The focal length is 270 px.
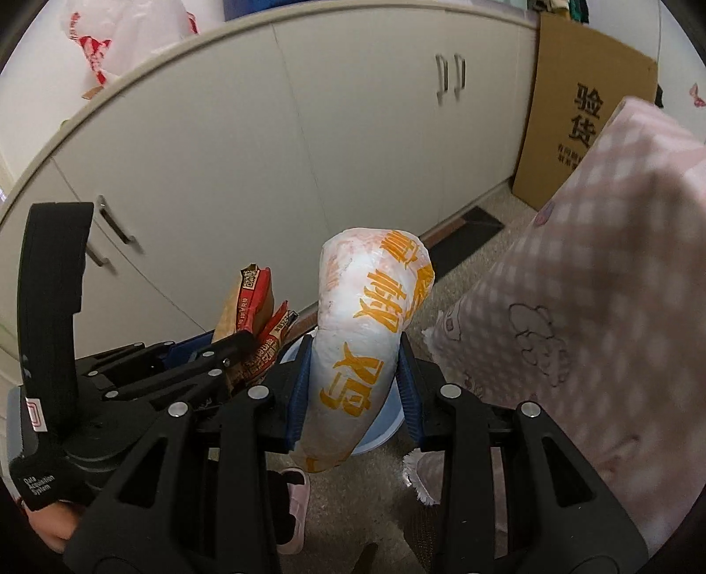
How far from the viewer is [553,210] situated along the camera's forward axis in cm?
13.9

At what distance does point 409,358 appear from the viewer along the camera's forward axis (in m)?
0.10

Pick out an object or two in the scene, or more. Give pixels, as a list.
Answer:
- bin (388, 424)
- pink checked cloth (595, 309)
- pink slipper (295, 507)

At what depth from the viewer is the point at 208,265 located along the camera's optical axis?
1.572 ft

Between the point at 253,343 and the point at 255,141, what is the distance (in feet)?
1.15

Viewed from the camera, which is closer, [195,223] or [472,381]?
[472,381]

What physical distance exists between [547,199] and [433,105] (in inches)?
28.28

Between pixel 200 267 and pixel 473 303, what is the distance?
0.47 m

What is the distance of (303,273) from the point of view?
0.67 meters

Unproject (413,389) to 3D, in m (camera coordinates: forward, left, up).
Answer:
(0.082, -0.019, -0.038)

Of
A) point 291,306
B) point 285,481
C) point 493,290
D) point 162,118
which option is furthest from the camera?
point 291,306

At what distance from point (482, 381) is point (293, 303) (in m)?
0.53

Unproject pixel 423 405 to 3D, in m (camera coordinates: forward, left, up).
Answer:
(0.073, -0.021, -0.040)

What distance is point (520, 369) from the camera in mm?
215

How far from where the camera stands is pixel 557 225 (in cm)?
13.1

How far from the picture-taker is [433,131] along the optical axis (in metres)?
0.59

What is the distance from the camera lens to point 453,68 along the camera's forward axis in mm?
477

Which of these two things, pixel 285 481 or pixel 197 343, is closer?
pixel 197 343
